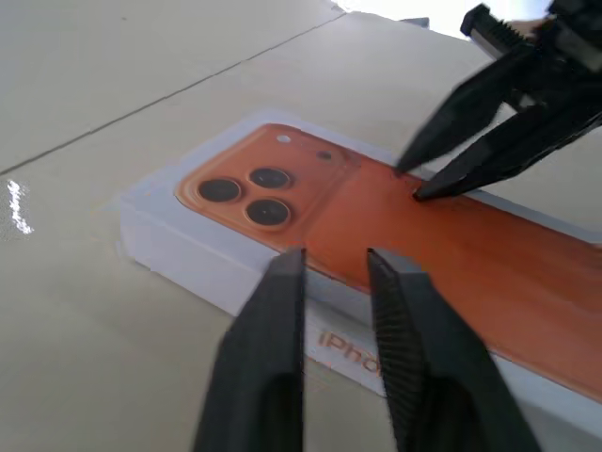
(1) How far into the scene is the white box at [202, 269], counting from the camera?
Solution: 0.120 metres
(2) How far into the scene is the surface at [522, 363], counting from the camera?
Solution: 0.101 metres
(3) How far into the scene is the surface at [268, 255], counting from the camera?
Solution: 0.113 metres
(4) How far into the scene is the surface at [564, 326], counting from the camera?
Solution: 0.114 metres
(5) How far into the scene is the surface at [192, 237], counting from the camera?
Solution: 0.114 metres
(6) How far into the scene is the surface at [542, 366], counting from the camera?
Solution: 0.101 metres
(7) Range to the surface at [37, 347]?
Solution: 0.111 metres
